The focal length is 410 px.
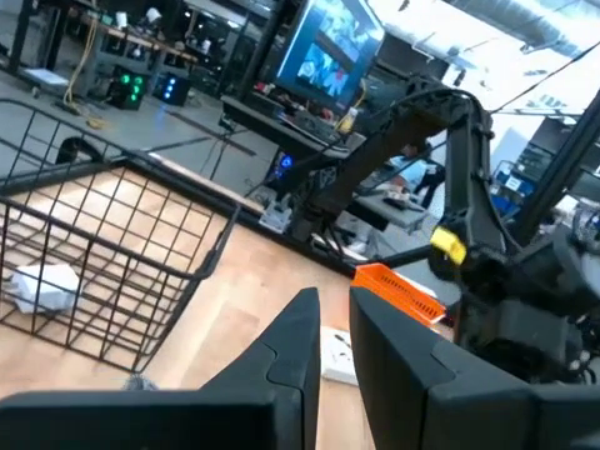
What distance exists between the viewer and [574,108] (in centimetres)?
382.2

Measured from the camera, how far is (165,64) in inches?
175.81

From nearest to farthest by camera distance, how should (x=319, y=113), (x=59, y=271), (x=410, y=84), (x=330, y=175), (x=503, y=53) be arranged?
(x=59, y=271) < (x=410, y=84) < (x=330, y=175) < (x=319, y=113) < (x=503, y=53)

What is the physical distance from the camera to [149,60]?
4.295 m

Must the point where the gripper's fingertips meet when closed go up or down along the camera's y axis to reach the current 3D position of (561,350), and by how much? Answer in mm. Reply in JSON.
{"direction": "down", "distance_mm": 73}

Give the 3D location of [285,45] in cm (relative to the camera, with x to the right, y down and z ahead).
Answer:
(-4.6, -55.7, 126.0)

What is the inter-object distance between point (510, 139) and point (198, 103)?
3.437 meters

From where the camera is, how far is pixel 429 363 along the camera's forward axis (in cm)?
6.5

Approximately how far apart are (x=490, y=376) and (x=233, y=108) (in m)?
1.407

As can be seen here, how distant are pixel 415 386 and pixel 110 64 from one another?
15.122ft

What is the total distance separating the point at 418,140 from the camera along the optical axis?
2.015ft

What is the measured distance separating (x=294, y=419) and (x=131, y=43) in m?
4.715

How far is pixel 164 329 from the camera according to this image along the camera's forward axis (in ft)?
1.274

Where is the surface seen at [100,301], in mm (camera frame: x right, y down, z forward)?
(-193, 74, 385)

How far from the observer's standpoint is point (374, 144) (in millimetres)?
648

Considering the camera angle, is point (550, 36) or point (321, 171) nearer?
point (321, 171)

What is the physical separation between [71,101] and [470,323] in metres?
4.249

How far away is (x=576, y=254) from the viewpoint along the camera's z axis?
326mm

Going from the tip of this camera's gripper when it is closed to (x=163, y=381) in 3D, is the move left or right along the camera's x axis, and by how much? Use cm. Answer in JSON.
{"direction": "left", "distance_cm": 12.3}

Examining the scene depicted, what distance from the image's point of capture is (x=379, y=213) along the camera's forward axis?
1.250 meters

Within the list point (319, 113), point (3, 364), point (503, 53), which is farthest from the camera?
point (503, 53)

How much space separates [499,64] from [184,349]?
4861mm

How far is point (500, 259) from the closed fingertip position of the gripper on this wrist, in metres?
0.308

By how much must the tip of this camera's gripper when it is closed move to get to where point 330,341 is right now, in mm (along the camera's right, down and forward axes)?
(29, 124, 388)

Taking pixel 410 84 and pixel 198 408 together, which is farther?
pixel 410 84

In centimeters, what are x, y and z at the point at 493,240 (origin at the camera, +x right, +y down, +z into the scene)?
(19.7, 1.6, 41.6)

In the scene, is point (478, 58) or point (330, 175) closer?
point (330, 175)
